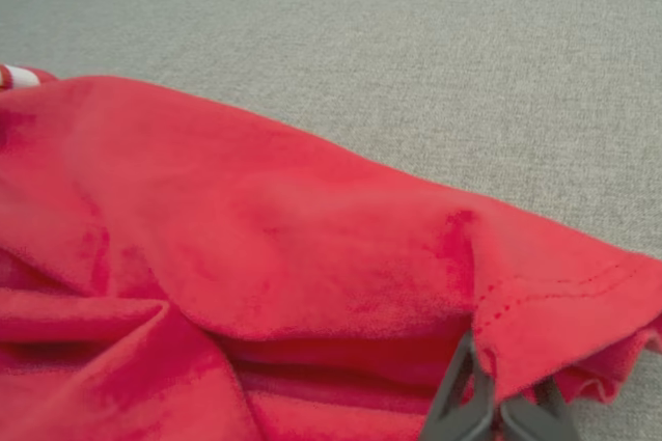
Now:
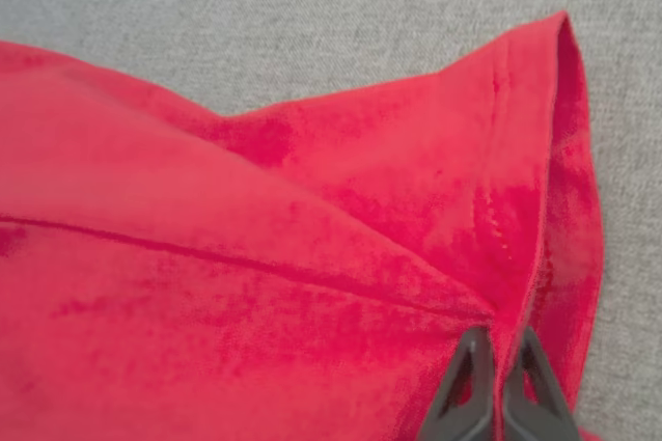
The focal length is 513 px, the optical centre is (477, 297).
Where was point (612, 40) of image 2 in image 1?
[522, 168]
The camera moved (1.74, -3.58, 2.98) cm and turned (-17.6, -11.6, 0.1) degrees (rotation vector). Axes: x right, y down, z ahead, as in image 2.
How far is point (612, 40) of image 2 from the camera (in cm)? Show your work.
Same point in image 1: (522, 168)
Lens distortion: small
With the camera's turn undone = (522, 168) rotated by (17.6, 11.6, -0.1) degrees = (645, -31)
Disparity in y = -31 - 40 = -71 px
Pixels from centre = -31 - 297 = -328 px
Depth = (focal length * move down - pixels from centre * move ahead) / disparity = (513 * (-3.58) - (-328) * 2.98) / (-71) = (-1836.54 - (-977.44)) / (-71) = -859.1 / (-71) = 12.1 cm
